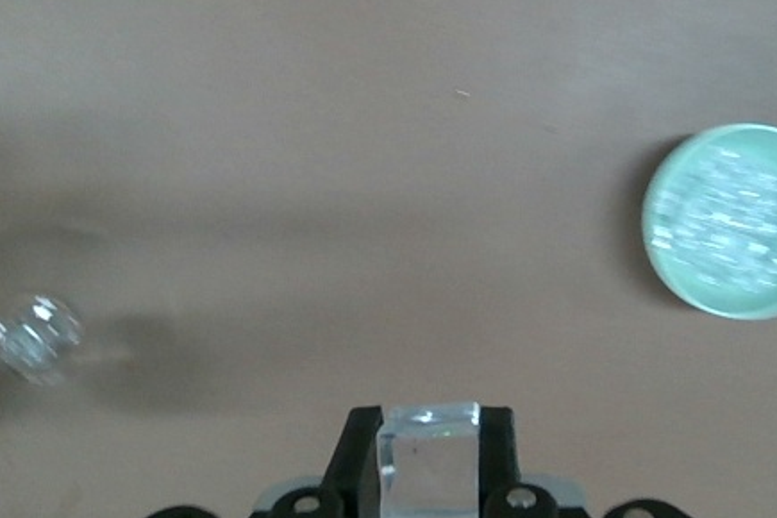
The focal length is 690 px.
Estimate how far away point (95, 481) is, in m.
0.551
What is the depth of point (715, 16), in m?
0.510
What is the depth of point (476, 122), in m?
0.519
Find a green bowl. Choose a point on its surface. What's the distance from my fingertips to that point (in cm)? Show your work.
Where the fingertips would meet: at (430, 445), depth: about 16.4 cm
Green bowl: at (747, 218), depth: about 49.9 cm
Ahead = object depth - fingertip depth = 49.9 - 16.4 = 33.5 cm
Right of the fingertips: about 20.8 cm
Down from the fingertips: about -4.2 cm
Straight-line distance = sqrt(ahead^2 + right^2 + down^2) = sqrt(33.5^2 + 20.8^2 + (-4.2)^2) = 39.7 cm
